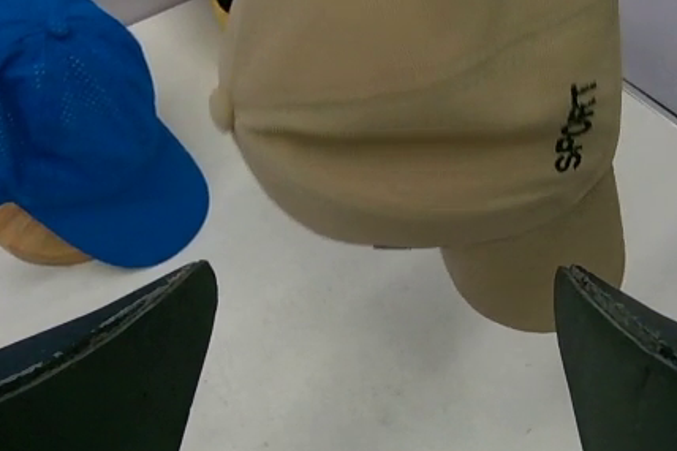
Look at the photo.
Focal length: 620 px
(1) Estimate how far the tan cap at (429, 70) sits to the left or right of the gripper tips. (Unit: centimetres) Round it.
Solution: 1 centimetre to the right
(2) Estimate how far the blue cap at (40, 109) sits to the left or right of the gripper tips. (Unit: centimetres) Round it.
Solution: 26 centimetres to the left
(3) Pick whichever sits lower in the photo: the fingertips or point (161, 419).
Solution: point (161, 419)
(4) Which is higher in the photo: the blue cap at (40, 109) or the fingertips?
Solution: the blue cap at (40, 109)
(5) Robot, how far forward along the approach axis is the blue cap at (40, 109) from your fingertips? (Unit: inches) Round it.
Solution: 9 inches
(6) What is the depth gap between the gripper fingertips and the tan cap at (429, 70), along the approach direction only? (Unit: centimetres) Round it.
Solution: 7 centimetres
